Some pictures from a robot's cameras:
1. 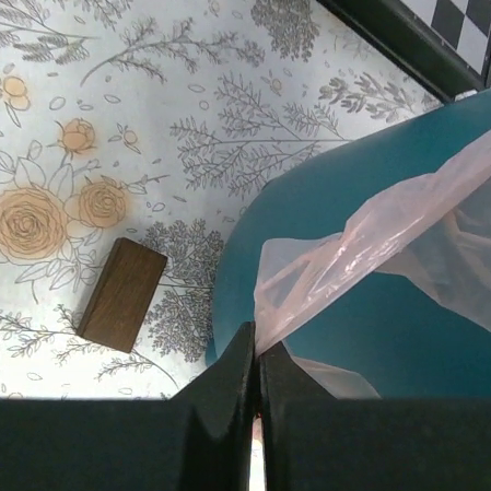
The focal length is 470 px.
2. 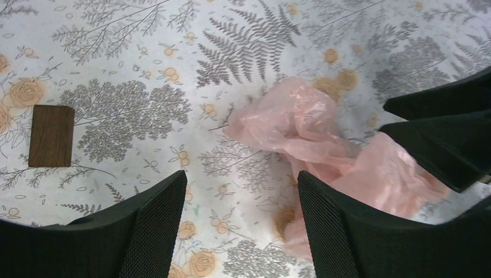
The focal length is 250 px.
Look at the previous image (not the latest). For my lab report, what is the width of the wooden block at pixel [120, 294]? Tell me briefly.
Looks like 1.2 inches.
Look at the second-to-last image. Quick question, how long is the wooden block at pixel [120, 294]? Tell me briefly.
Roughly 2.4 inches.
